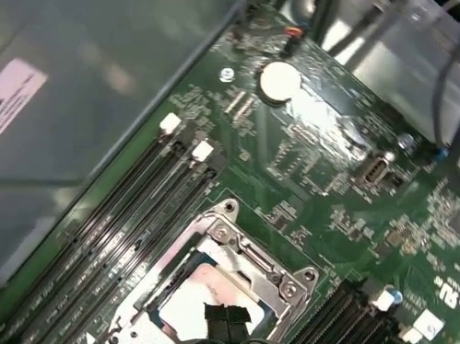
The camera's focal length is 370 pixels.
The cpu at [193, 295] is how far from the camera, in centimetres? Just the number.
18.6
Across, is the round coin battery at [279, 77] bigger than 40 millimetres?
No
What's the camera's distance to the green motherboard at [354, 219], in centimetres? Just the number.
19.4
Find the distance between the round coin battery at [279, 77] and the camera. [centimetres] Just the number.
18.8
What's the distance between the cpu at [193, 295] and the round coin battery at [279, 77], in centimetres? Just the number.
12.0
